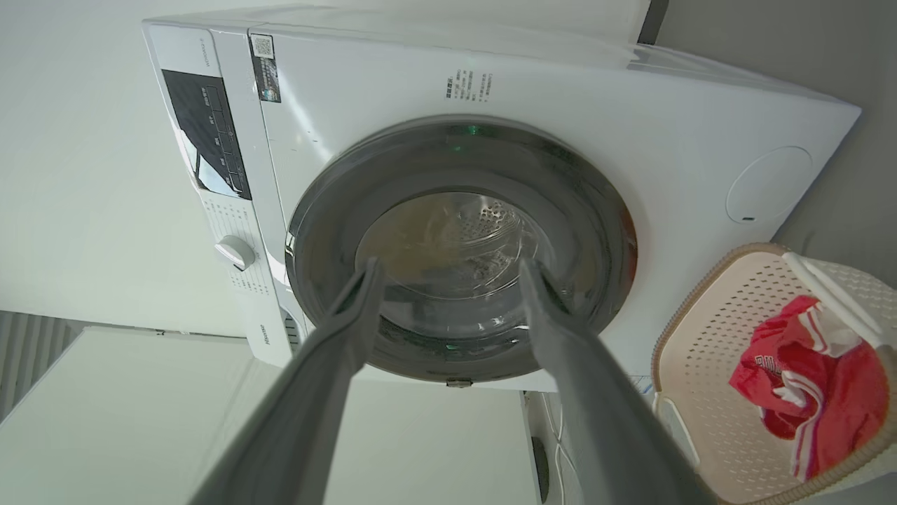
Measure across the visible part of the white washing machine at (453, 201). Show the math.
Physical size ≈ 83.1 cm
Edge pixels: (190, 178), (775, 231)
Size in pixels = √((775 − 190)² + (231 − 178)²) = 587 px
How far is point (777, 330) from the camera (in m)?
0.462
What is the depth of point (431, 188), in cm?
42.6
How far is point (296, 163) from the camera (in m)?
0.429
